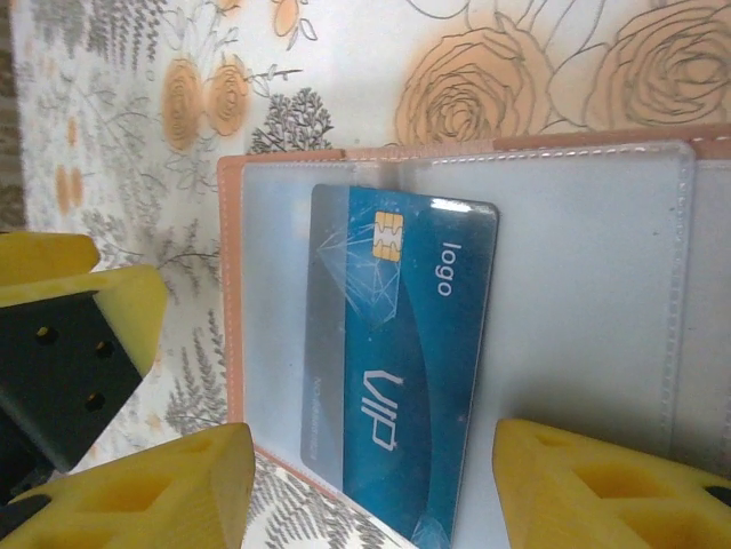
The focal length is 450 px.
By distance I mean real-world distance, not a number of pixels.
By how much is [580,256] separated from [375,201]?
0.052 m

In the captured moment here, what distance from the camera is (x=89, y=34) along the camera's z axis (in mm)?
272

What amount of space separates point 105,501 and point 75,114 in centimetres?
32.3

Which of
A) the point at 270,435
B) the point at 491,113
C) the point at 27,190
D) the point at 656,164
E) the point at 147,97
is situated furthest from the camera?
the point at 27,190

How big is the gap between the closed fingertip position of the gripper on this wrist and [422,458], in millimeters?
27

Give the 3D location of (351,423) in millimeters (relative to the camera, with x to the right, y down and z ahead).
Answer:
(-5, 44, 132)

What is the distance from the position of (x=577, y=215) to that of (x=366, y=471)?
0.302 ft

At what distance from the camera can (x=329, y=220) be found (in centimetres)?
13.1

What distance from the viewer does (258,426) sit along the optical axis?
17.3cm

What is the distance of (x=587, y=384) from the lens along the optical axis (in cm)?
8.8

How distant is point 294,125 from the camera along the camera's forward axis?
0.474ft

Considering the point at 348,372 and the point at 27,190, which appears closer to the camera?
the point at 348,372

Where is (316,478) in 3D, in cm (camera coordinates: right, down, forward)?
(-1.8, 7.0, 15.1)

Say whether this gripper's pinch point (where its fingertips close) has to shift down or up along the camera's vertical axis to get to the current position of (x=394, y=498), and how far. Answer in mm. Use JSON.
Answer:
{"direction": "down", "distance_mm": 27}

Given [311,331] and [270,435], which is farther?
[270,435]

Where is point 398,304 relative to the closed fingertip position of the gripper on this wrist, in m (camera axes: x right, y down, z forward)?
(0.006, -0.028, 0.021)

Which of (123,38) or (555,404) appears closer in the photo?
(555,404)

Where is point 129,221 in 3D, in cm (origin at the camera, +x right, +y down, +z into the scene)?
(-13.6, -3.0, 25.2)

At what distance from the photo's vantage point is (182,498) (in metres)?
0.063

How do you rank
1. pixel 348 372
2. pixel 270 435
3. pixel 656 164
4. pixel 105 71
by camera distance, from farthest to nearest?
pixel 105 71 → pixel 270 435 → pixel 348 372 → pixel 656 164

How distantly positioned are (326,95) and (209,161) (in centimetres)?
7.4

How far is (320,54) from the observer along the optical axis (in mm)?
133

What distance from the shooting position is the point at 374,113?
0.396ft

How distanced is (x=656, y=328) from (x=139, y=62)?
0.250m

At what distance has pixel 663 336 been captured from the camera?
0.259 feet

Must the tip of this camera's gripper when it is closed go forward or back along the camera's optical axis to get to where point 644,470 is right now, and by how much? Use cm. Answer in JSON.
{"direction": "back", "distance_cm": 2.5}

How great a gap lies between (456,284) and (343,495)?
0.085 metres
